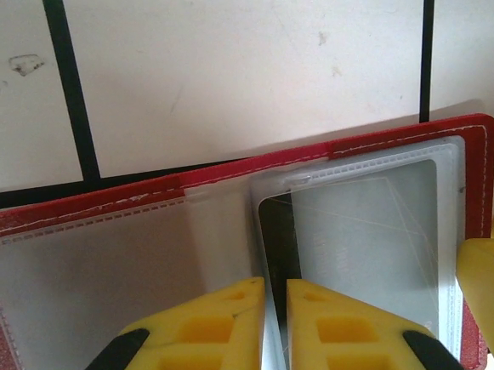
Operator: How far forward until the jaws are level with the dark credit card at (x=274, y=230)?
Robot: 10 millimeters
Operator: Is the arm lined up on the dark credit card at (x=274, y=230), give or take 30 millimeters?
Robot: Yep
